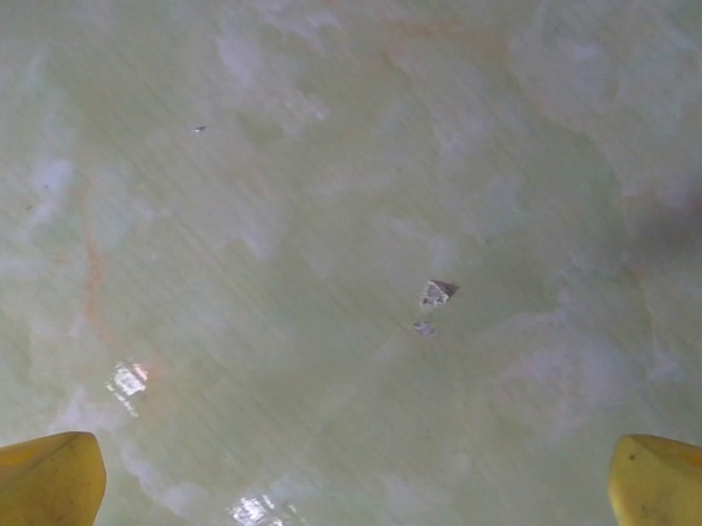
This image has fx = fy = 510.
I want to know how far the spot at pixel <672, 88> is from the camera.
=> 13 centimeters
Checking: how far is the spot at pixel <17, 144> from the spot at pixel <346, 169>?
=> 8 centimeters
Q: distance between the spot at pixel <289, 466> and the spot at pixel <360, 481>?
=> 2 centimeters
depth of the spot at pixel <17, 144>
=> 13 centimeters
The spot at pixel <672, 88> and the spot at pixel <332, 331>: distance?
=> 11 centimeters
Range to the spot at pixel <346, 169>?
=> 13 centimeters
